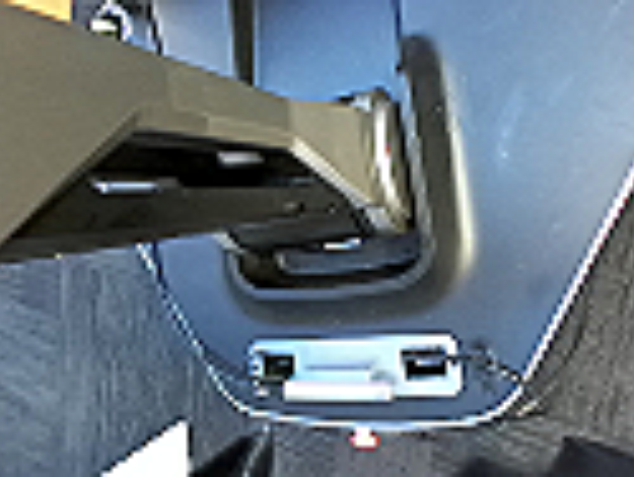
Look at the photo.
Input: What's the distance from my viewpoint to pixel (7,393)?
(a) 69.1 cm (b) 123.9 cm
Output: b
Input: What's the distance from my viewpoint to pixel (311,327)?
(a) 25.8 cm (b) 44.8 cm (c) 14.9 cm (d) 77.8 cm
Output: b
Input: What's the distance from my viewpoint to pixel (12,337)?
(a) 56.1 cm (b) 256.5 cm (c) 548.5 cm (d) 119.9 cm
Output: d
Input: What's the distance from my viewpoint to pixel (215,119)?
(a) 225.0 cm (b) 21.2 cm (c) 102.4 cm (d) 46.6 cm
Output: b
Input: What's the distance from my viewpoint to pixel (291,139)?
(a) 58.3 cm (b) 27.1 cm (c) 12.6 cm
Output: b
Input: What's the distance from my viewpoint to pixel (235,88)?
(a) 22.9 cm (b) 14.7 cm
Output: a
